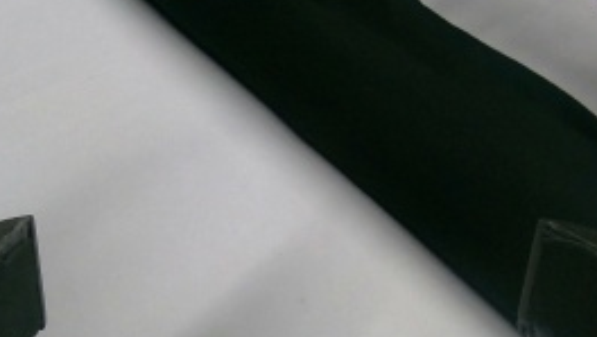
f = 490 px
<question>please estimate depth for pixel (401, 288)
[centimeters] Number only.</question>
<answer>20.4</answer>
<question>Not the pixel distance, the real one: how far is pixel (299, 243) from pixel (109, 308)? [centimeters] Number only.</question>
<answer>7.8</answer>
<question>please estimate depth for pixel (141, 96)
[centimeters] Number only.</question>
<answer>21.3</answer>
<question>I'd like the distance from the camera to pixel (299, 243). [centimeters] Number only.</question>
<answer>19.7</answer>
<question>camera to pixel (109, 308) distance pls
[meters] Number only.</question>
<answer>0.153</answer>
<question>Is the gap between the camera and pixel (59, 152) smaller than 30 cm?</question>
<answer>Yes</answer>
